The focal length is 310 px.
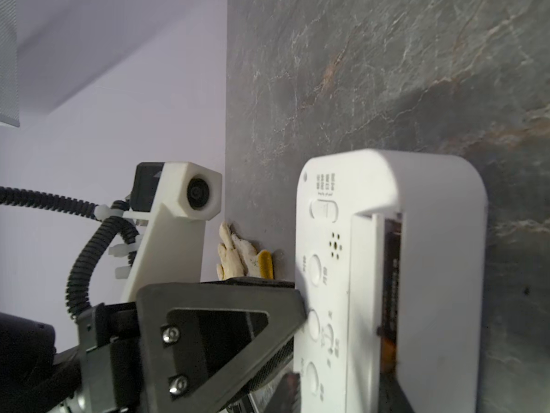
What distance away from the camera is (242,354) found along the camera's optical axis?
0.459 ft

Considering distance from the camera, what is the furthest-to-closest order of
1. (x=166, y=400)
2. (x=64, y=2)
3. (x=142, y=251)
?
(x=64, y=2), (x=142, y=251), (x=166, y=400)

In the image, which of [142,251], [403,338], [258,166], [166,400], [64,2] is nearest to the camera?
[403,338]

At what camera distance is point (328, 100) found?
21.9 cm

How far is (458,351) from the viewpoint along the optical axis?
0.093 metres

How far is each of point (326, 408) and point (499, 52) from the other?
13.5 cm

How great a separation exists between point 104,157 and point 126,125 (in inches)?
2.49

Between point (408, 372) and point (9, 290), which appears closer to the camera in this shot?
point (408, 372)

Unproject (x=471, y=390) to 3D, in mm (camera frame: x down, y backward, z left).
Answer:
(62, -99, -70)

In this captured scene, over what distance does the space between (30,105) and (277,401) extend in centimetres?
64.1

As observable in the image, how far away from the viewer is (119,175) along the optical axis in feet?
1.980

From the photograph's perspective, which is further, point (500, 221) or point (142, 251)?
point (142, 251)

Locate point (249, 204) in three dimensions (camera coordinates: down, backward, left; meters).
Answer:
(-0.003, -0.433, 0.030)

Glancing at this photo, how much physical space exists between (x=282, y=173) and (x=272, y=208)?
4.6cm

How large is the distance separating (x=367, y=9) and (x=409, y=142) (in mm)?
84

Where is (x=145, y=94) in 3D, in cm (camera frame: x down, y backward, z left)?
(-18.1, -60.3, 21.7)

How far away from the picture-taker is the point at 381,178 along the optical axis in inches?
3.50

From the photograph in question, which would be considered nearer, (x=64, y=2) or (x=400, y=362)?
(x=400, y=362)

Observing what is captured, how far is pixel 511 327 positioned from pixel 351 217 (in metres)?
0.066

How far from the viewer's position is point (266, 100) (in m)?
0.358

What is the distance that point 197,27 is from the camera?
61.3 centimetres

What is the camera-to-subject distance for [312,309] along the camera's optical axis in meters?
0.129

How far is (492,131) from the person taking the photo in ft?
0.327
